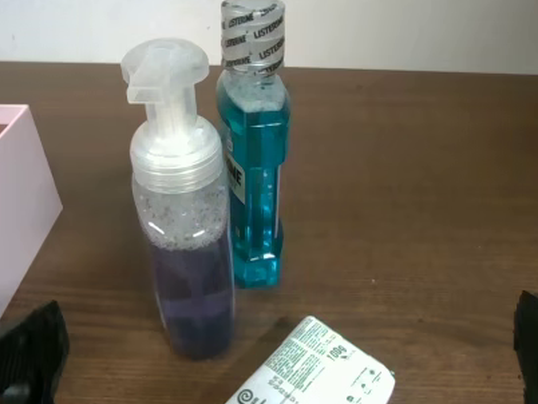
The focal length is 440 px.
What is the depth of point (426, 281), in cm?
29.6
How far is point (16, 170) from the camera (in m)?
0.28
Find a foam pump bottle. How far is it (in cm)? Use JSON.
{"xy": [177, 159], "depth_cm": 18.2}
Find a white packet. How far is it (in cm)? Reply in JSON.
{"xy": [317, 373], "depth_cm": 20.7}
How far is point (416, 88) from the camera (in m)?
0.55
